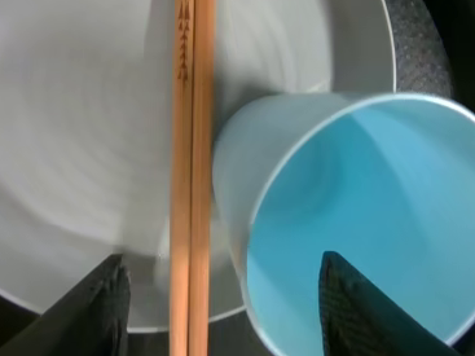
Is a rightward sweep from the image centre the one that risks meeting the blue cup at (382, 218)? Yes
Seen through the back of a slide of this image, which side holds the blue cup at (382, 218), left or right? Left
A curtain is raised over the photo from its bottom edge. Which of the chopsticks at (189, 87) or the blue cup at (382, 218) gets covered first? The blue cup
